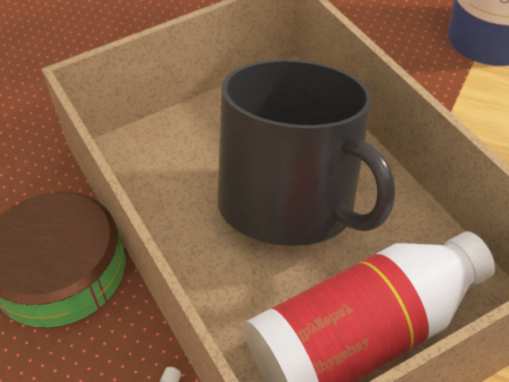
* **shallower of pixel x=186, y=304 and the can seen at x=58, y=259:** Pixel x=186, y=304.
* **shallower of the mug seen at x=297, y=161 and pixel x=398, y=152:** The mug seen at x=297, y=161.
* **shallower of pixel x=82, y=97 and the bottle seen at x=367, y=312:** The bottle seen at x=367, y=312.
* **shallower of pixel x=198, y=191 and pixel x=492, y=334:** Pixel x=492, y=334.
* **shallower of pixel x=153, y=260 and pixel x=362, y=173:** Pixel x=153, y=260.
* **distance between the mug seen at x=297, y=161 and the bottle seen at x=367, y=312:** 9.2 centimetres.
